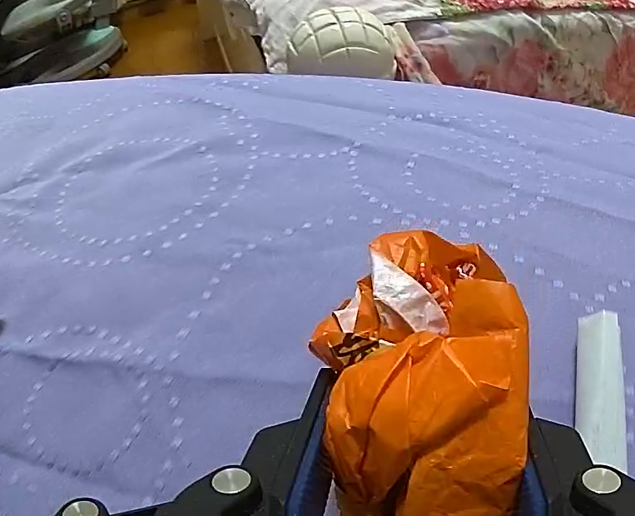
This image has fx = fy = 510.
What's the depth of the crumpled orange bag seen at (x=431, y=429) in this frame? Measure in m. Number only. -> 0.083
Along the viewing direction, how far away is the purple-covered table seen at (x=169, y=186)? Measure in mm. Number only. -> 259
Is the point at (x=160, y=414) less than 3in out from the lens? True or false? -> false
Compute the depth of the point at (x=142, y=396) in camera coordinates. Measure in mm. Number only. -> 175
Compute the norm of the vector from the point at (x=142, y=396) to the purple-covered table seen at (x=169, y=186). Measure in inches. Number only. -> 4.8
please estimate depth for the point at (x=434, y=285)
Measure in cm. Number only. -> 10.6
